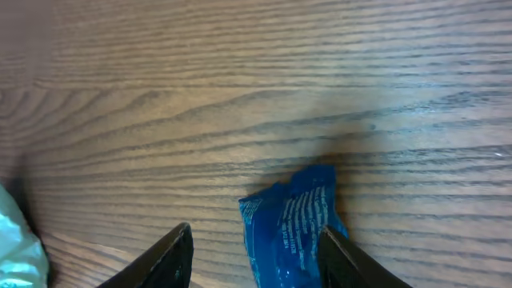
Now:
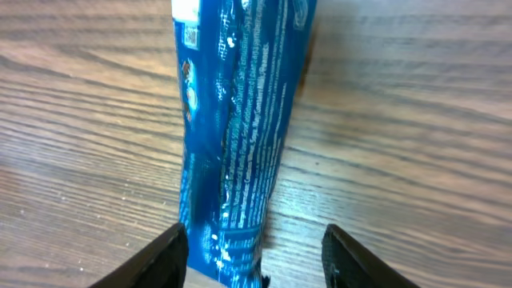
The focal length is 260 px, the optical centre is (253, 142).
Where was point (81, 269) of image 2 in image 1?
out of view
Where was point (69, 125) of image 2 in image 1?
out of view
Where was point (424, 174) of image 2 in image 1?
out of view
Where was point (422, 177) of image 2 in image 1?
out of view
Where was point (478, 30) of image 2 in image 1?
out of view
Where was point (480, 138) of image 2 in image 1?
out of view
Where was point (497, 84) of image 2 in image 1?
out of view
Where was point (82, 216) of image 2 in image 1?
out of view
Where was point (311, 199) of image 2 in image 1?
out of view
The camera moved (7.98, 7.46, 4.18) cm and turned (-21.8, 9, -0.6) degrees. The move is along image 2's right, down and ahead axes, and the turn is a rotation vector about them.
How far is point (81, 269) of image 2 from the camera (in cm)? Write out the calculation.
Match in image 1: out of view, so can't triangulate
Estimated depth ≈ 19.6 cm
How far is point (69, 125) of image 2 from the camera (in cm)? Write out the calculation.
Match in image 1: out of view, so can't triangulate
Estimated depth ≈ 15.0 cm
